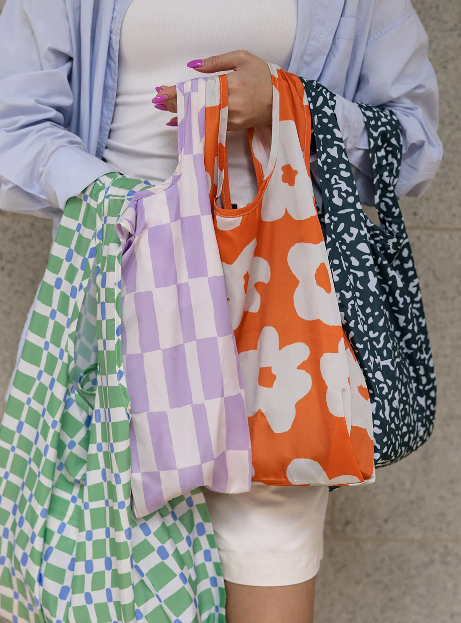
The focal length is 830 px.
**Question:** The shirt cuff located at (71, 173) — how wide is it in reality? A rough figure will do.
**Answer:** 7 cm

**Question:** Whats the length of the dark teal terrazzo tote bag located at (377, 280)
A rough figure will do.
**Answer:** 43 cm

**Question:** Could you estimate how far the orange floral tote bag located at (285, 305) is from the camera? A rough figure will do.
**Answer:** 91 cm

**Question:** Need the reusable bag located at (180, 333)'s length. A rough figure will do.
**Answer:** 43 cm

